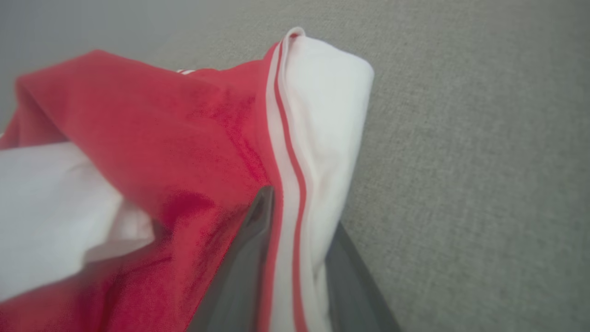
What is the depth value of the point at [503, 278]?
Around 8.4 cm.
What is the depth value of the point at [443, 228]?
Around 9.4 cm.
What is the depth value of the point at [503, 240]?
Around 9.1 cm.
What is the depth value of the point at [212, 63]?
Around 17.5 cm.
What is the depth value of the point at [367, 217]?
Around 10.0 cm.
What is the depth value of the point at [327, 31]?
Around 18.1 cm.
